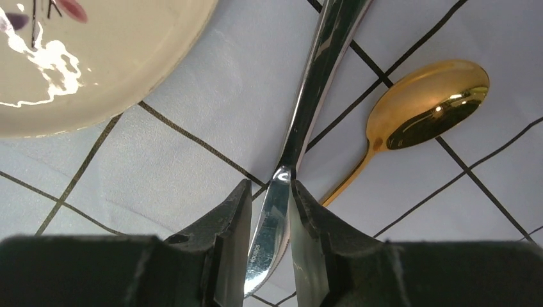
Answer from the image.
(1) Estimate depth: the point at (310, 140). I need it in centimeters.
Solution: 14.4 cm
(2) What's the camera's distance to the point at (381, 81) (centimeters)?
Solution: 13.0 cm
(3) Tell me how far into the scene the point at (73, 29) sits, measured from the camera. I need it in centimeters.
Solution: 10.7 cm
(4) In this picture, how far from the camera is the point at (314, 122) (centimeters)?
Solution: 13.7 cm
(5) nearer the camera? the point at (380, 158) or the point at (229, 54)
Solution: the point at (229, 54)
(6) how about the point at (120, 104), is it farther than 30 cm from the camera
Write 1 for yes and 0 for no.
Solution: 0
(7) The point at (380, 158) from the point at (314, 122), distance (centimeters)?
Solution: 4.5 cm
